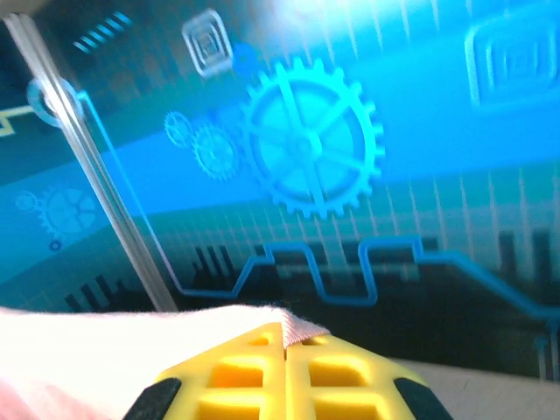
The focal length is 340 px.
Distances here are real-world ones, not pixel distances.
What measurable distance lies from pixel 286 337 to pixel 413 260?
1.901 feet

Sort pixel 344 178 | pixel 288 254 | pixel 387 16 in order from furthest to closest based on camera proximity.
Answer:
pixel 288 254
pixel 344 178
pixel 387 16

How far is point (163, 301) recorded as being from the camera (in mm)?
1044

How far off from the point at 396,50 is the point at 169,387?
0.526m

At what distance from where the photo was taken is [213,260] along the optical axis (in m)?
0.879

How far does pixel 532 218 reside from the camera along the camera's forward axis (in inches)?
19.17

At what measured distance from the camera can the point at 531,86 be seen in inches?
16.70

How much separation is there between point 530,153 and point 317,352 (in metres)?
0.516

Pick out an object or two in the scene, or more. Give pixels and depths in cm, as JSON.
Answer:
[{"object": "ribbed hem", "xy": [302, 331], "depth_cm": 8.4}]

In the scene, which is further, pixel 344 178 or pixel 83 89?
pixel 83 89

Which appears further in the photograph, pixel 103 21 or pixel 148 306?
pixel 148 306

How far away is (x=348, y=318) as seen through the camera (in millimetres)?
741

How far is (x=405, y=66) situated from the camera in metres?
0.482

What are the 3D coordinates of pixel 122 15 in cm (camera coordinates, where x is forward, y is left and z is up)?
(67.3, 31.4, 39.4)

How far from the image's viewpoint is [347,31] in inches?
19.62

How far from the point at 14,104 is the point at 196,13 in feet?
1.681

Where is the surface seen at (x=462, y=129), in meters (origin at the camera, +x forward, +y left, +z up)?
(0.483, -0.257, 0.120)

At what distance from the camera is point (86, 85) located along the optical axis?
2.663ft
